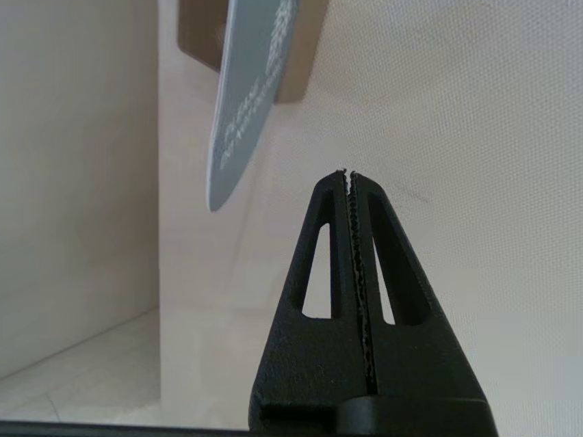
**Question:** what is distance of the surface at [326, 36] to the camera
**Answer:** Maybe 21 centimeters.

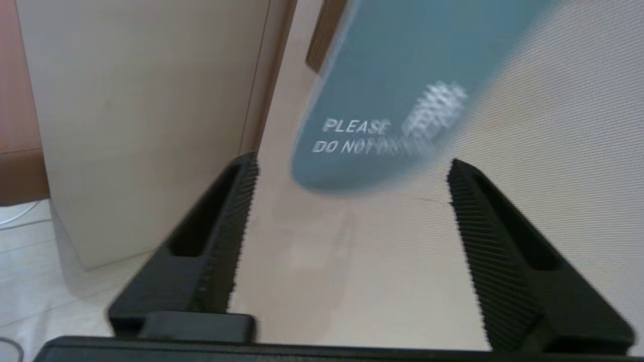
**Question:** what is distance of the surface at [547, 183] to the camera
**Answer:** Maybe 18 centimeters.

